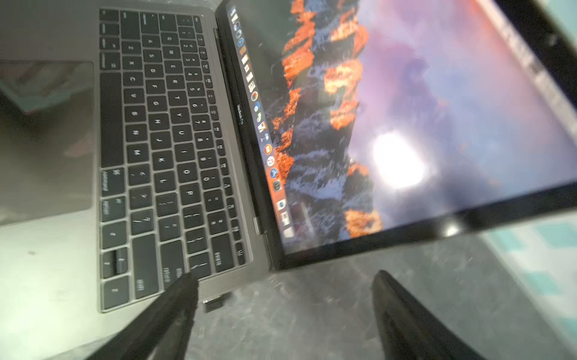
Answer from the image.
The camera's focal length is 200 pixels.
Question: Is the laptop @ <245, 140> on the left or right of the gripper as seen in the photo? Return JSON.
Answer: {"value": "left"}

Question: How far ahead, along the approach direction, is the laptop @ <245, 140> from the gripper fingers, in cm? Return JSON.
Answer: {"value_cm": 13.4}

